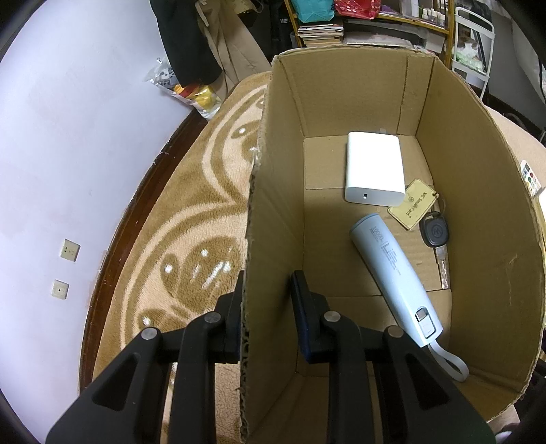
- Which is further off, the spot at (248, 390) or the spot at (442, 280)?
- The spot at (442, 280)
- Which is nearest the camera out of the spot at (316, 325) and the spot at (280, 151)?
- The spot at (316, 325)
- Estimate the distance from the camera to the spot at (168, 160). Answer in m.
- Approx. 0.980 metres
